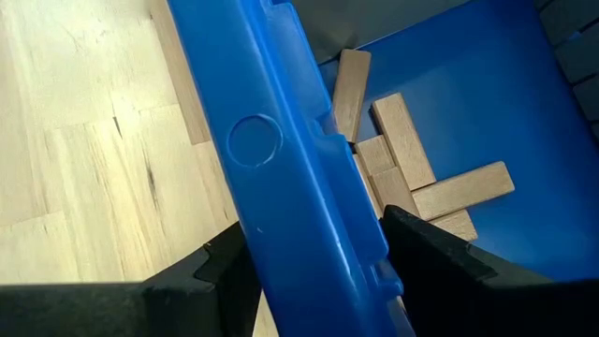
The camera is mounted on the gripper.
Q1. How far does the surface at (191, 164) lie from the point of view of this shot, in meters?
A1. 0.225 meters or so.

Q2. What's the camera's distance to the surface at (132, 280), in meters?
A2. About 0.195 meters from the camera.

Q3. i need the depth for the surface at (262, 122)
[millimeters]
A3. The depth is 56 millimeters.

